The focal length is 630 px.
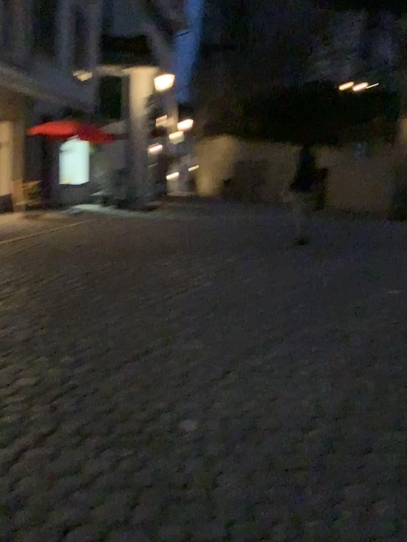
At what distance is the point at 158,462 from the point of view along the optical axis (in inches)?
104

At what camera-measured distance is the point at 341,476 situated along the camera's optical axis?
2.49 metres

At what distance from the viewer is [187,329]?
4692mm

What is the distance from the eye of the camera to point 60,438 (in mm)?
2876

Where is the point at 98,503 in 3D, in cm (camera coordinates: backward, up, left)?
(-232, -88, 39)

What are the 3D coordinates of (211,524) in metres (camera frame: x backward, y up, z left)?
(-2.18, -0.90, -0.03)

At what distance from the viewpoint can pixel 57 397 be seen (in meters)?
3.38

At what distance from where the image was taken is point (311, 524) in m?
2.17

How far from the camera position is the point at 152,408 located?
126 inches

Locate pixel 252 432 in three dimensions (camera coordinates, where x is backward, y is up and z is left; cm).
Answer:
(-290, -76, -23)

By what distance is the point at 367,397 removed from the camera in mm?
3321

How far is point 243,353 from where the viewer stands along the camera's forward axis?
4097 mm
